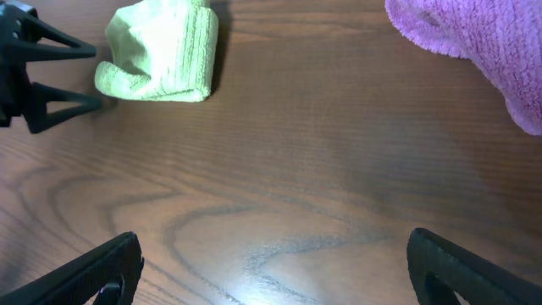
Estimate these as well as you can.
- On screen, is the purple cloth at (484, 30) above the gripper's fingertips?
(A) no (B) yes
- (B)
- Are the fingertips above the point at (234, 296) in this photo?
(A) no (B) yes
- (B)
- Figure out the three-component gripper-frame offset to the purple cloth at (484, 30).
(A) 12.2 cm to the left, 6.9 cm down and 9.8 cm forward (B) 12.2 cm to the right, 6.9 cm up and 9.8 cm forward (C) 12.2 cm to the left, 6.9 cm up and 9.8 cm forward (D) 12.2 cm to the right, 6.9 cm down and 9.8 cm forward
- (B)
